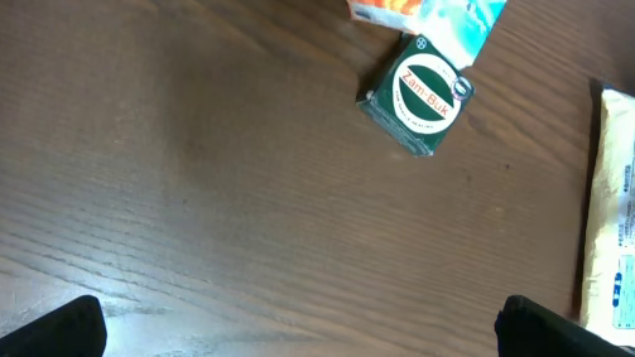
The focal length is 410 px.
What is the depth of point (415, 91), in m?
0.285
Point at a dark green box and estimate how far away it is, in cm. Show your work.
Location: (415, 102)
Endpoints: (390, 133), (450, 65)
Size in pixels = sqrt((450 - 390)**2 + (133 - 65)**2) = 91 px
Actual size ~ 6.4 cm
Distance from the camera = focal length * actual size / size in pixels = 410 * 6.4 / 91 = 28.8 cm
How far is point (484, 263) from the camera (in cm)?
33.0
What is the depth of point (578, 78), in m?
0.354
